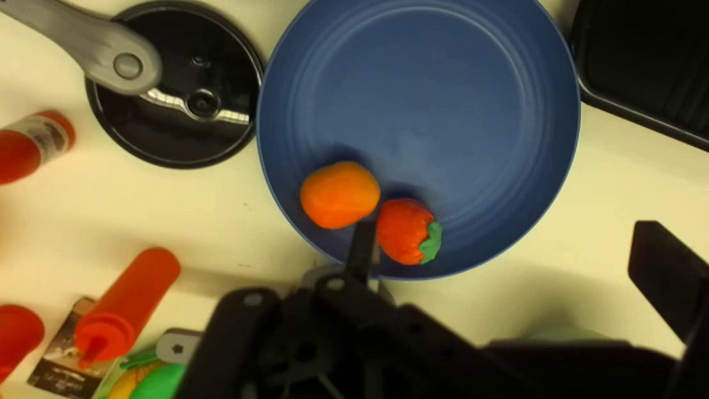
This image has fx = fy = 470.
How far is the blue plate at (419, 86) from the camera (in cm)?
37.0
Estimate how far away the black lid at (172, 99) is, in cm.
34.1
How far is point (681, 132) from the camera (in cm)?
41.7
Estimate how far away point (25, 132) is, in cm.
28.9
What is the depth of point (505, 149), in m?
0.41
